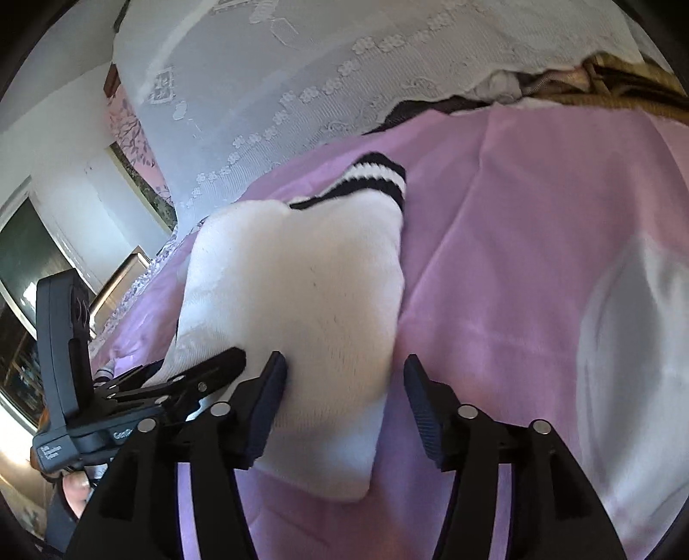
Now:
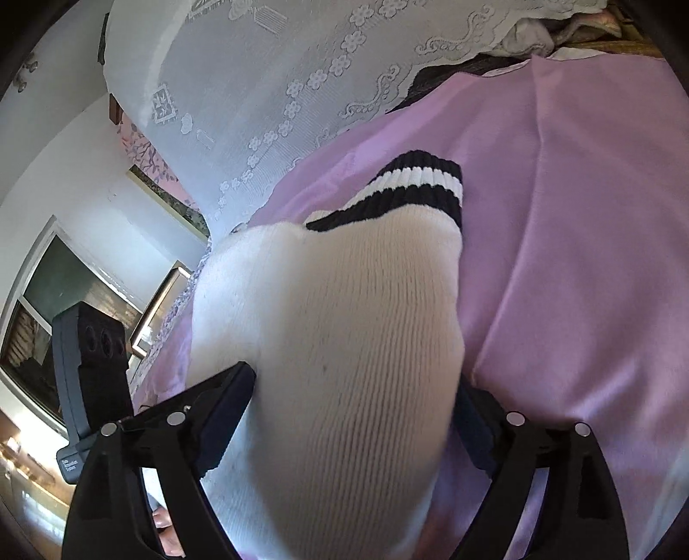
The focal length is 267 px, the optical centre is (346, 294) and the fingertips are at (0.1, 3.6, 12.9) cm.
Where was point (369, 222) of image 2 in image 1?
[340, 204]
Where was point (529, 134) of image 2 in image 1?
[471, 163]
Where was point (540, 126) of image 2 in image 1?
[481, 157]
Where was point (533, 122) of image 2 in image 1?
[477, 154]
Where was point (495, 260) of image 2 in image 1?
[426, 244]
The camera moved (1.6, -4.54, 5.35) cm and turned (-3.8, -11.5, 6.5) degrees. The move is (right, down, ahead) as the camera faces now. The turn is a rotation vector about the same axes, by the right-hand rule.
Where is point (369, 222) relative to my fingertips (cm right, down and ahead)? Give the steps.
In image 1: (340, 204)
Lens distortion: too large to triangulate
Depth by eye: about 13.7 cm
Right of the camera = (x - centre x) * depth / focal length = (369 - 346) * 13.7 / 267 = 1.2 cm
Down from the camera = (y - centre y) * depth / focal length = (222 - 294) * 13.7 / 267 = -3.7 cm
From the fingertips = (right, down, depth) - fingertips = (1.2, -3.7, 13.7) - (0.1, 3.6, 12.9) = (1.1, -7.3, 0.8) cm
Is that point where the fingertips would close? no
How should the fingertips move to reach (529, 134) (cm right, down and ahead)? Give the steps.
In image 1: (471, 163)
Lens distortion: too large to triangulate
Depth by eye: about 14.2 cm
Right of the camera: about 14.1 cm
Down from the camera: about -12.4 cm
From the fingertips = (right, down, depth) - fingertips = (14.1, -12.4, 14.2) - (0.1, 3.6, 12.9) = (14.0, -16.0, 1.3) cm
Is that point where the fingertips would close? no
